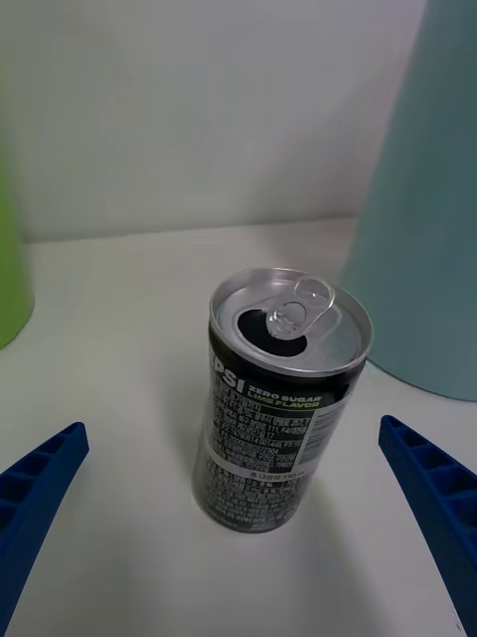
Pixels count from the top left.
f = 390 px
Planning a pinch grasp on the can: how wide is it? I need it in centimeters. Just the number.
4.4
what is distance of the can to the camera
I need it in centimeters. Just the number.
11.1
